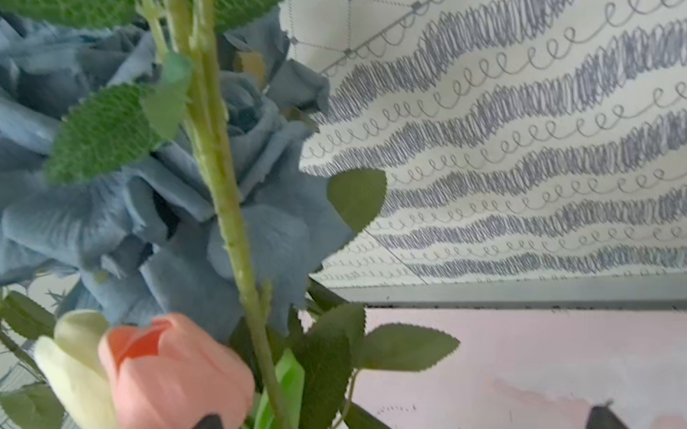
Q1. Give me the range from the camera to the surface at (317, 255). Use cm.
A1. 18.2cm

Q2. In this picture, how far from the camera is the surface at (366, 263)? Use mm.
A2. 594mm

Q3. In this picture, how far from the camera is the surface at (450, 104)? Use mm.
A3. 309mm

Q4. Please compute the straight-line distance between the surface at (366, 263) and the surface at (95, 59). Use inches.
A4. 18.2in

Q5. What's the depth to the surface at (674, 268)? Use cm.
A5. 33.9cm

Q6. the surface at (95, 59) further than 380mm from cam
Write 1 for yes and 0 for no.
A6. 0

